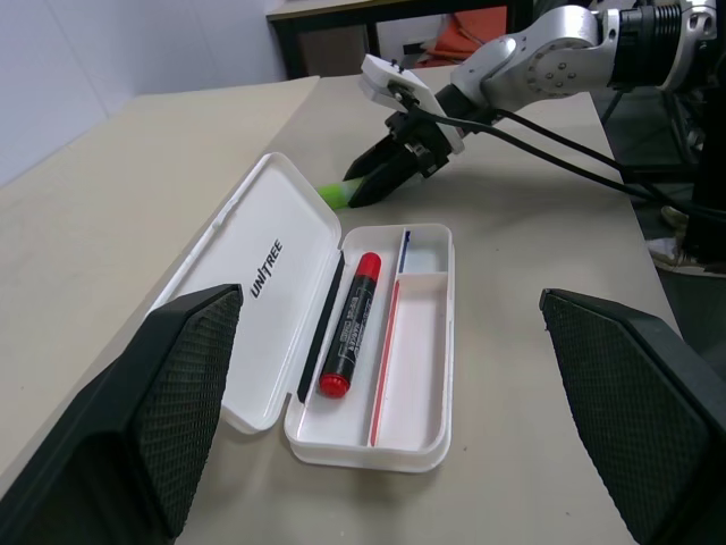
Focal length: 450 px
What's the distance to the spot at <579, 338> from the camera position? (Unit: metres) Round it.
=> 0.09 m.
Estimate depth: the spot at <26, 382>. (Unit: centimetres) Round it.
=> 33 cm.
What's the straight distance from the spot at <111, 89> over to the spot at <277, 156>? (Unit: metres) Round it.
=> 0.67 m.
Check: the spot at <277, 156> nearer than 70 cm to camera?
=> Yep.
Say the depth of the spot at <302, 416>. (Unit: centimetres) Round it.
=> 27 cm.
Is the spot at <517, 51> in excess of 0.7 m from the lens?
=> Nope.
